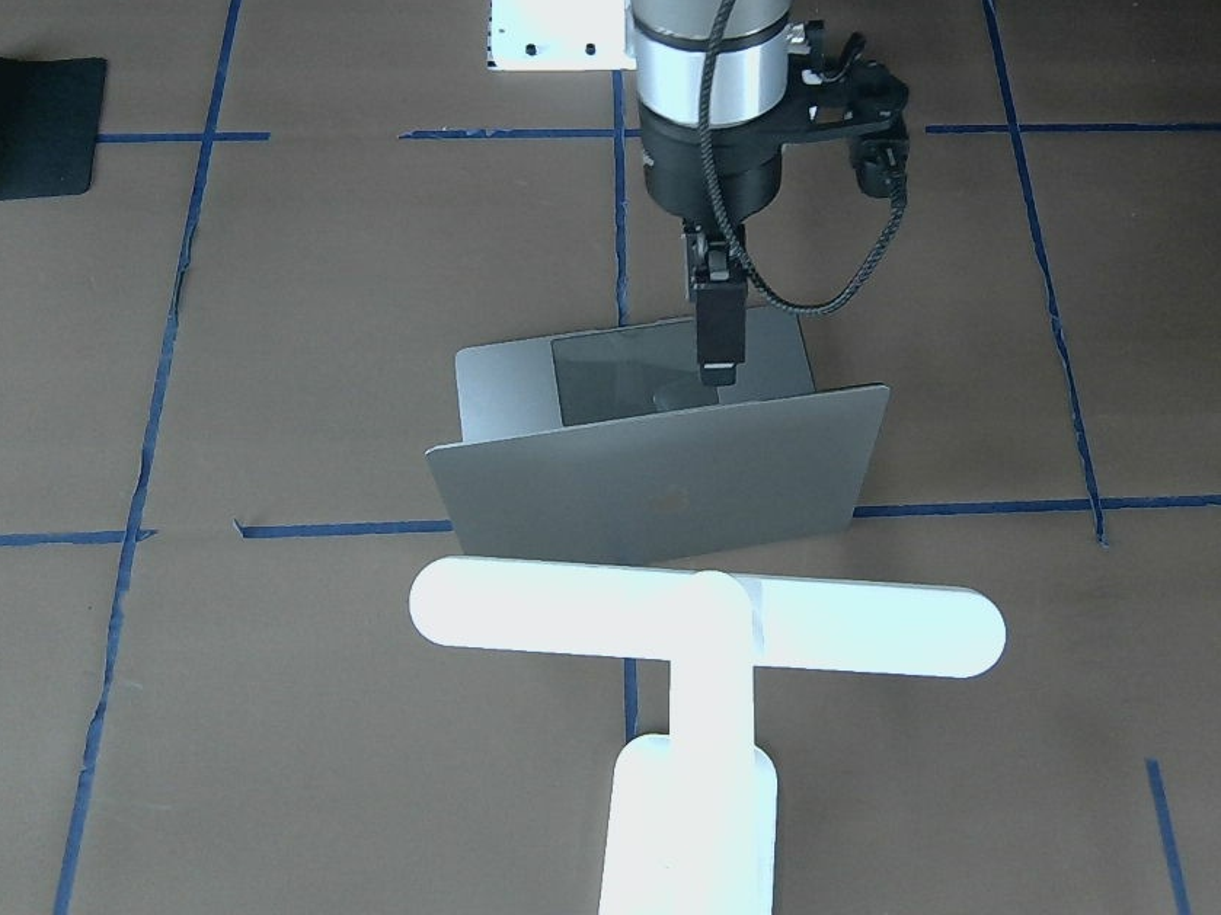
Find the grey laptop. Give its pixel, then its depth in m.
(691, 438), 0.664 m
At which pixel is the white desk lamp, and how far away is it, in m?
(691, 816), 0.422 m
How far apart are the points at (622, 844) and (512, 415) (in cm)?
34.9
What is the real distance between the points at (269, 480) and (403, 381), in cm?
13.6
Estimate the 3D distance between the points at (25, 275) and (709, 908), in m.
0.843
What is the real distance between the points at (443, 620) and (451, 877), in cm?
36.3
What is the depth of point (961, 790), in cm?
75.6
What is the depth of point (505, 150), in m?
0.980
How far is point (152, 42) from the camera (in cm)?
101.6
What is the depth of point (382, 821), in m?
0.736
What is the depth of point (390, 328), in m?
0.897
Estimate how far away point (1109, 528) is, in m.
0.850
